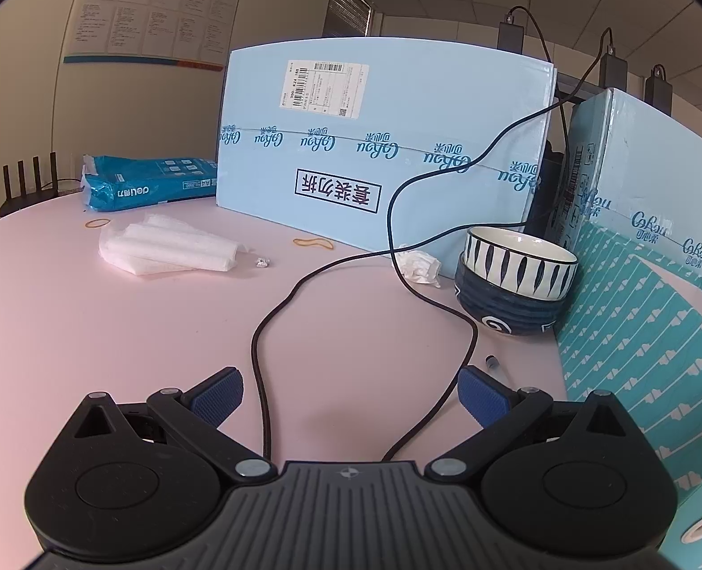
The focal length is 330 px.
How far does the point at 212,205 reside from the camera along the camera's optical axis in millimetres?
518

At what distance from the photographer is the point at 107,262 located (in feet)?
0.907

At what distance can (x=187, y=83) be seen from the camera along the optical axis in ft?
5.087

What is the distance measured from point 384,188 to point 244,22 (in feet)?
7.431

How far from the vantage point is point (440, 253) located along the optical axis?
0.360 m

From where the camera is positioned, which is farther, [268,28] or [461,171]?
[268,28]

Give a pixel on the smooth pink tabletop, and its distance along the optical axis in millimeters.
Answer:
(105, 327), 193 millimeters

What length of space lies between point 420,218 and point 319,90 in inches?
8.19

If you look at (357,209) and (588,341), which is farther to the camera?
(357,209)

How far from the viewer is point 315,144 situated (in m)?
0.397

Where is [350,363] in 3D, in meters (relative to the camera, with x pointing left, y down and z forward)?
(0.000, 0.051, 0.212)

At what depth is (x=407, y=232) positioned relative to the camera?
37.4cm

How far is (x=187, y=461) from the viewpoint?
0.185 feet

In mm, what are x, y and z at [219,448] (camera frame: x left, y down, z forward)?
(30, 37, 64)

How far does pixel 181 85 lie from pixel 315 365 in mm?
2050

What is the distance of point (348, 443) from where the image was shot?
15.4 cm

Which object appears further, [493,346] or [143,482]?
[493,346]

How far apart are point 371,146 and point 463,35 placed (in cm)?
399.2
